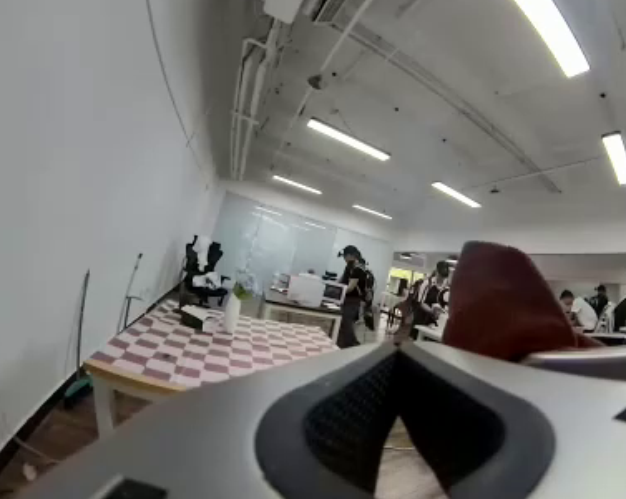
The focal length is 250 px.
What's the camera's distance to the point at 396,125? 2.969 m
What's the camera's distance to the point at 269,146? 4.679 m
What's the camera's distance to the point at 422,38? 1.564 m
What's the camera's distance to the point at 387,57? 1.758 m
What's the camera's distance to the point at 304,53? 2.271 m
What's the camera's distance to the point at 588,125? 1.419 m
